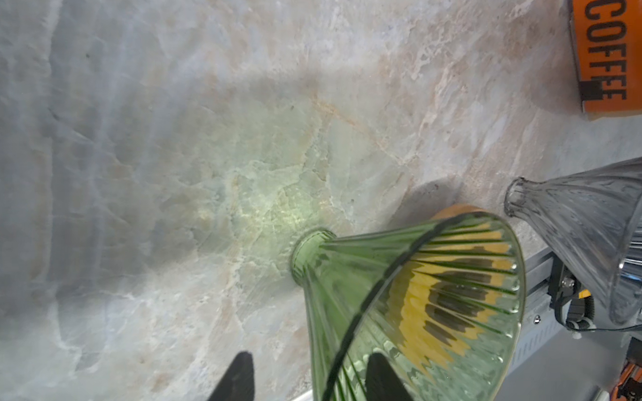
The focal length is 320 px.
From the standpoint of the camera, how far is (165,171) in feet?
0.390

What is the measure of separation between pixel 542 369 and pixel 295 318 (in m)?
0.389

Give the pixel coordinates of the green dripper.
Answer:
(406,313)

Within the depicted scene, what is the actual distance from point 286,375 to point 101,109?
0.153m

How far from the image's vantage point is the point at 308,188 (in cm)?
15.5

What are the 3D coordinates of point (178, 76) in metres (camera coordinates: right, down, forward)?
(-0.052, -0.042, 0.112)

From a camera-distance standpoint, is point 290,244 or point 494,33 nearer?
point 290,244

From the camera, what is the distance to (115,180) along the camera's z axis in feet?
0.364

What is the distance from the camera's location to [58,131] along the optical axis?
9.9 cm

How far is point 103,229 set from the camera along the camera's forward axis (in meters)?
0.113

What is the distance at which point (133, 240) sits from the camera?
11.9 centimetres

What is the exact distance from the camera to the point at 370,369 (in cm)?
8.8

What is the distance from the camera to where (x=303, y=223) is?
0.159 m

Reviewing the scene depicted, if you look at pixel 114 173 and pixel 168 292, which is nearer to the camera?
pixel 114 173

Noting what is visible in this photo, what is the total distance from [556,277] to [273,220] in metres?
0.343

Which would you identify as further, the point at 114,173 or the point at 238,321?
the point at 238,321

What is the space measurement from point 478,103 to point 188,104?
0.591ft

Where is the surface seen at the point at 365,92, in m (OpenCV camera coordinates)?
(0.022, -0.051, 0.158)
